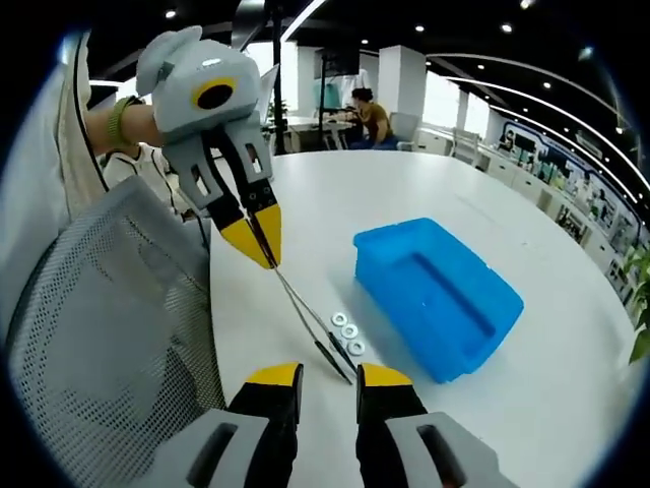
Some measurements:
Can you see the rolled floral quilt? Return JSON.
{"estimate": false}
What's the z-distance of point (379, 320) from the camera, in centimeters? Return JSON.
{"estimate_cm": 20.1}
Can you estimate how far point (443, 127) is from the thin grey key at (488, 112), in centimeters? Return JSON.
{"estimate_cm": null}
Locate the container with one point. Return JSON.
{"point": [437, 290]}
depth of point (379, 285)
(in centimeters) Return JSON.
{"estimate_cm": 20.1}
